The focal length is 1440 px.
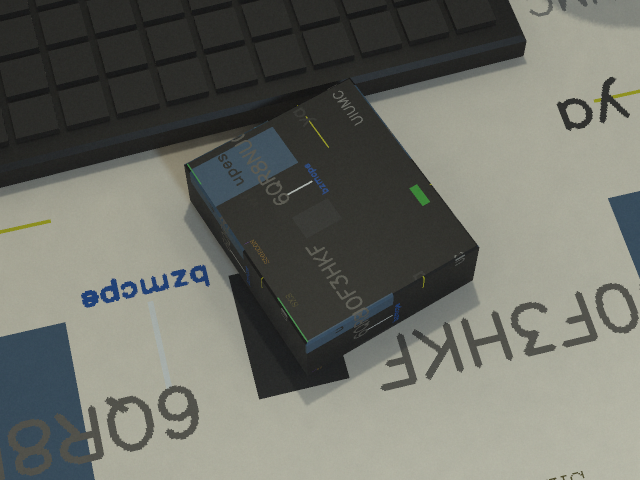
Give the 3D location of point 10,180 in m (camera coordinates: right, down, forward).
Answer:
(-0.115, -0.022, 0.535)

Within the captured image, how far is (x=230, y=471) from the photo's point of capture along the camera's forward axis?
487mm

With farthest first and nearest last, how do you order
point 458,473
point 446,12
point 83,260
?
point 446,12
point 83,260
point 458,473

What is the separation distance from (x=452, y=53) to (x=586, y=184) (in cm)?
7.1

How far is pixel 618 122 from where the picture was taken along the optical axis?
55.1 cm

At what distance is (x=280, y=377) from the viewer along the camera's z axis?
503 millimetres

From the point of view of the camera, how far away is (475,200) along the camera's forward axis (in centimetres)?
53.5

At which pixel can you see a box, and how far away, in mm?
(330, 224), 500 mm

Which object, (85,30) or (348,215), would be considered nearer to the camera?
(348,215)

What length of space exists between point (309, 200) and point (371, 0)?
0.10m

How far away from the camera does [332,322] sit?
0.48 m

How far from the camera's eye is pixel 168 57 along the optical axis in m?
0.55

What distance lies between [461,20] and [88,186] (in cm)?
15.6

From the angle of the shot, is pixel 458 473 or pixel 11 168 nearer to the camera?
pixel 458 473

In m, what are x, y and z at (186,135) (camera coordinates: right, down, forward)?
(-0.050, -0.039, 0.543)

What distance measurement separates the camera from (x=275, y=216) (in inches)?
19.75

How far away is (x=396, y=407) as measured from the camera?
0.50 m

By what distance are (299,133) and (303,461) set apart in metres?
0.12
